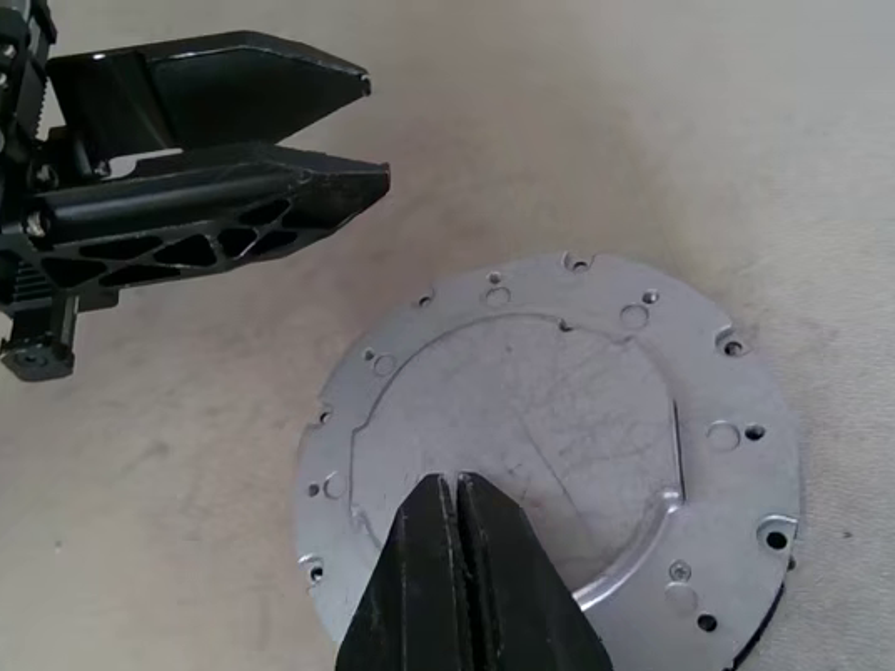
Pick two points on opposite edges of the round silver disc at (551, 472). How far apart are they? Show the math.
Real span ≈ 7.7 cm
Edge pixels: (321, 398), (790, 550)
Apparent span = √((790 - 321)² + (550 - 398)²) = 493 px
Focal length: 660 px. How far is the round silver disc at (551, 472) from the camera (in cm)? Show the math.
Distance = focal length · real span / apparent span = 660 · 7.7 / 493 = 10.3 cm
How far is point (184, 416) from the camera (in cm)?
20.2
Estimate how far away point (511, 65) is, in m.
0.201
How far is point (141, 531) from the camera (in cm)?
19.1
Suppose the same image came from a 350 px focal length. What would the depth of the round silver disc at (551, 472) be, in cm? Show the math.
Distance = focal length · real span / apparent span = 350 · 7.7 / 493 = 5.5 cm
